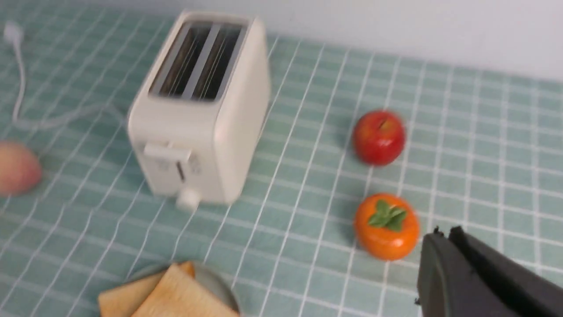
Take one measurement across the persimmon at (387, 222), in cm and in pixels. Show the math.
Physical span ~ 8.2 cm
Edges: (376, 257), (397, 196)
Apparent span = sqrt((397 - 376)**2 + (257 - 196)**2) = 65 px
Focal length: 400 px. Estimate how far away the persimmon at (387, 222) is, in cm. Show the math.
Depth = focal length * physical span / apparent span = 400 * 8.2 / 65 = 50.5 cm
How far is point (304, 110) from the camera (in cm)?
67.7
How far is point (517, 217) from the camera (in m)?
0.55
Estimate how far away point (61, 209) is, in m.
0.60
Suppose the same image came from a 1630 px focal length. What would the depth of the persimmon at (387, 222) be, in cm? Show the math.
Depth = focal length * physical span / apparent span = 1630 * 8.2 / 65 = 205.6 cm
